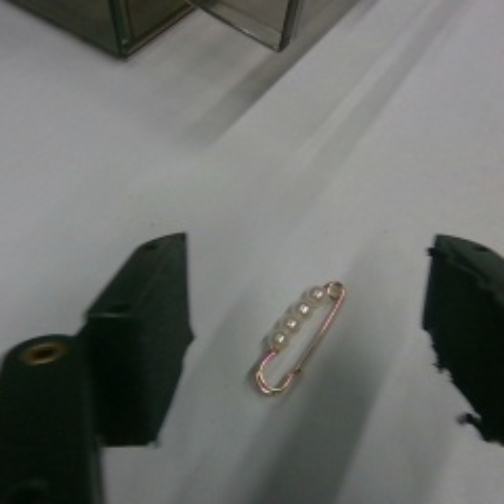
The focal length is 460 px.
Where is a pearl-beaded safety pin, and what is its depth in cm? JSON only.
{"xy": [330, 292], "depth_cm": 13.4}
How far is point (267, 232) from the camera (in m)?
0.142
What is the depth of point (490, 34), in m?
0.208
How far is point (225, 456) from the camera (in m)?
0.109
